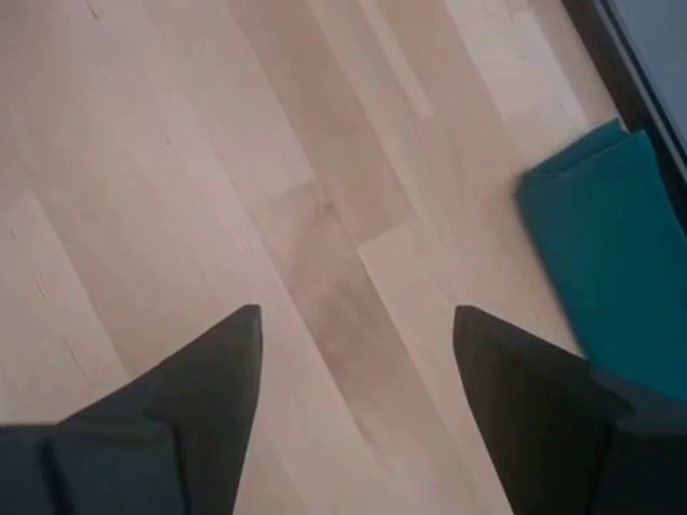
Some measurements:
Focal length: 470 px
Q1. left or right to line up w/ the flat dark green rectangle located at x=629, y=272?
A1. right

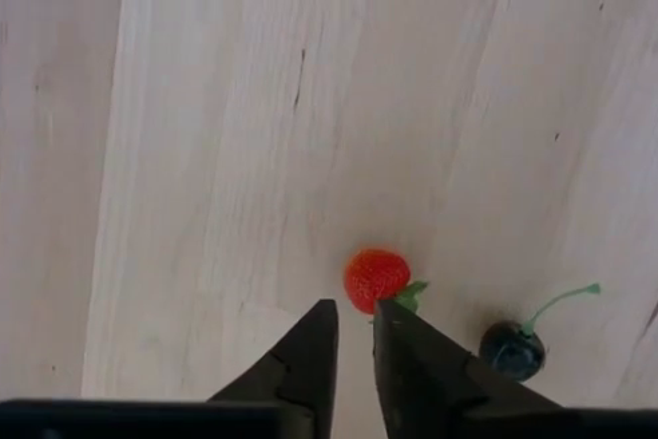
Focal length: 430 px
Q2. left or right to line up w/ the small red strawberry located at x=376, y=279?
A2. right

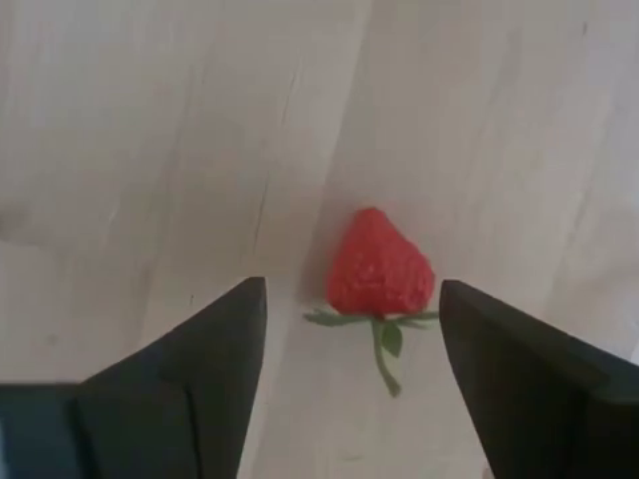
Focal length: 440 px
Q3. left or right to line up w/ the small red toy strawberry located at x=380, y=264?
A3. right

